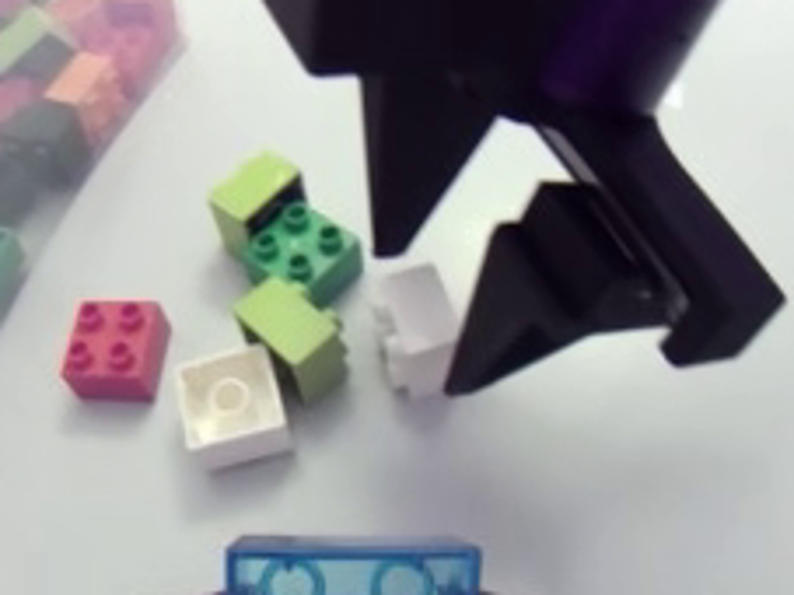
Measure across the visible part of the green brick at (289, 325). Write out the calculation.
Real span ~ 4.1 cm
Opposite edges: (259, 289), (338, 382)
Span in the image = sqrt((338 - 259)**2 + (382 - 289)**2) = 122 px
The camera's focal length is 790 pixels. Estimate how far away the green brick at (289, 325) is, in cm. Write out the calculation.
Distance from the camera = focal length * real span / span in the image = 790 * 4.1 / 122 = 26.5 cm
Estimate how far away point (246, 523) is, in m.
0.256
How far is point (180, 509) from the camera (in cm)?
26.0
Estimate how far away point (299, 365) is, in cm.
24.7
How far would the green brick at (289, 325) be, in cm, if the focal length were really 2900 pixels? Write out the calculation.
Distance from the camera = focal length * real span / span in the image = 2900 * 4.1 / 122 = 97.5 cm
